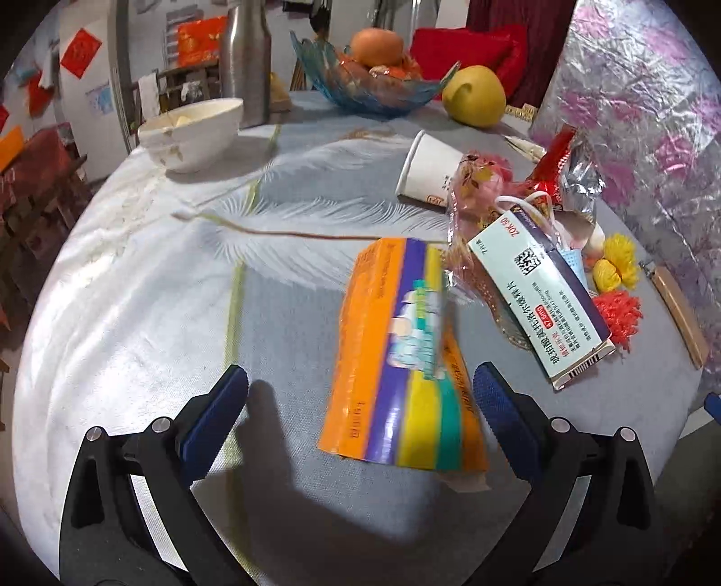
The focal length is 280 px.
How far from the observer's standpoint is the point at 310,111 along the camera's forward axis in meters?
0.378

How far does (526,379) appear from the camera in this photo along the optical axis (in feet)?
0.434

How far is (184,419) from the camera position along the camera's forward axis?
0.221 feet

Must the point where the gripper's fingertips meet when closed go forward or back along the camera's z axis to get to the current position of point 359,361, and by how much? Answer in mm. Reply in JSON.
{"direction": "back", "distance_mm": 24}

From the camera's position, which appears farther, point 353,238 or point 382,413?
point 353,238

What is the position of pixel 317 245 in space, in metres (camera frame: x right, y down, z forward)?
(-0.028, -0.027, 0.178)

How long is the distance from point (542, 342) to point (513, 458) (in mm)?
85

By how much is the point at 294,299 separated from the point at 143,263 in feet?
0.384

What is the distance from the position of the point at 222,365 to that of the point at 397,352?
0.084 meters

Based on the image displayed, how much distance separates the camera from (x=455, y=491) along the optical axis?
0.094m

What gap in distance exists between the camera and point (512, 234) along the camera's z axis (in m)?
0.151

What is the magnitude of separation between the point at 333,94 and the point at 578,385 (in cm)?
45.9

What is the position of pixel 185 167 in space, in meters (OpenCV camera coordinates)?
(-0.170, -0.117, 0.211)

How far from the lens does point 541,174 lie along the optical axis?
19.9cm

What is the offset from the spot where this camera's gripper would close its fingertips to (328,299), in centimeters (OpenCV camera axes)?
(-1.8, -2.8, 2.2)

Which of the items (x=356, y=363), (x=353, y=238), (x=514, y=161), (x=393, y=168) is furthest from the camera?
(x=514, y=161)

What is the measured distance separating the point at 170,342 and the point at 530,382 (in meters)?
0.201

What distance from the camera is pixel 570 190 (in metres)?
0.169

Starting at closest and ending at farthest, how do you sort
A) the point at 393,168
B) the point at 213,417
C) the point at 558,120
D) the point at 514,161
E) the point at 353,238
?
the point at 213,417
the point at 353,238
the point at 393,168
the point at 514,161
the point at 558,120

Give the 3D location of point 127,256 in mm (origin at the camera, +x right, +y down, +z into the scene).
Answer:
(-174, -23, 151)

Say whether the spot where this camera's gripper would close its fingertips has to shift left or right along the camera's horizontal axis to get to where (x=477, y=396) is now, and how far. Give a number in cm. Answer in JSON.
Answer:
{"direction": "right", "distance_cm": 5.1}

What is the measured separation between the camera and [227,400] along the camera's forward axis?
0.088 m

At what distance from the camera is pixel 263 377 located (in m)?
0.120

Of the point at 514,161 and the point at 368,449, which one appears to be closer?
the point at 368,449

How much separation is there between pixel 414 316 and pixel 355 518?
0.298ft

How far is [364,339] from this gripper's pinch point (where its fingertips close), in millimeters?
23
